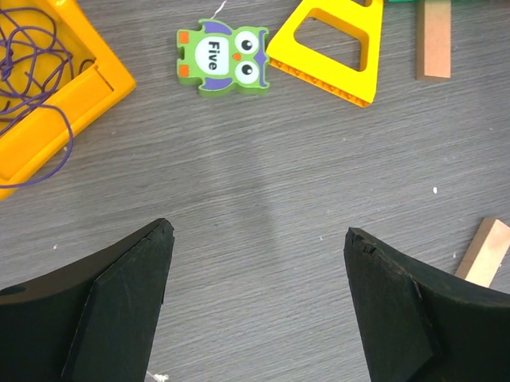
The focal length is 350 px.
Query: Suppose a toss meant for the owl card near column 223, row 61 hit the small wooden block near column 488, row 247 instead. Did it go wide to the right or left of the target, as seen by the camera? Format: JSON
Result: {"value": "right"}
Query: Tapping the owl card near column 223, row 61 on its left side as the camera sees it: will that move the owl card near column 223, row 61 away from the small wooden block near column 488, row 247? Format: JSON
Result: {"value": "no"}
